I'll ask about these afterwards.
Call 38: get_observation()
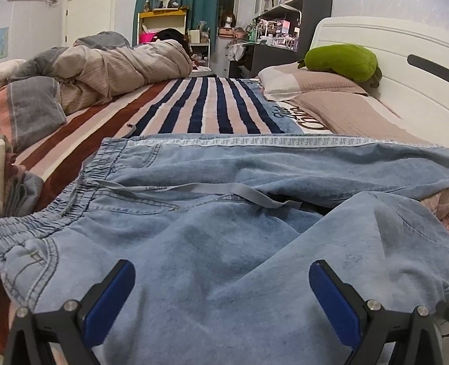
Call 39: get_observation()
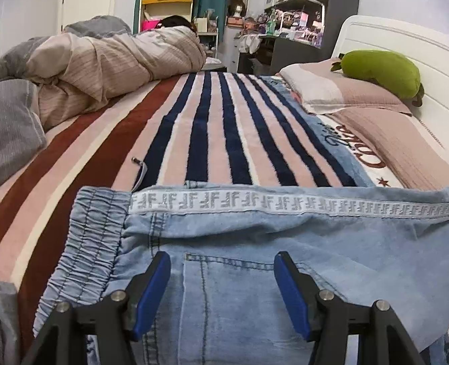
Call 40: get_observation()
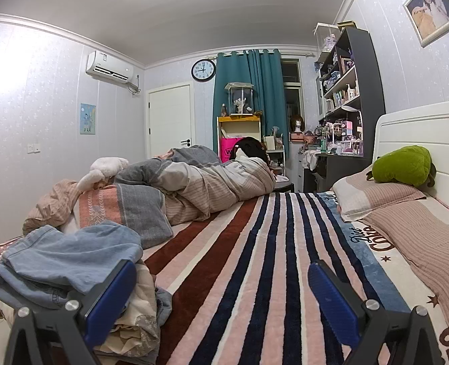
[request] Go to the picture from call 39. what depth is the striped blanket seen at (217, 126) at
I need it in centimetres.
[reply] approx. 44.7 centimeters
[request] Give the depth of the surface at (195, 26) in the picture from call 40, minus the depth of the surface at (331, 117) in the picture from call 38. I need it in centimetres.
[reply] 169.8 centimeters
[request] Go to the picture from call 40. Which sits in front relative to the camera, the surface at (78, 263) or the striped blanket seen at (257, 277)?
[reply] the surface at (78, 263)
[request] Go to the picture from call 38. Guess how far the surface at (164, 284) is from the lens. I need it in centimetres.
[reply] approx. 11.4 centimeters
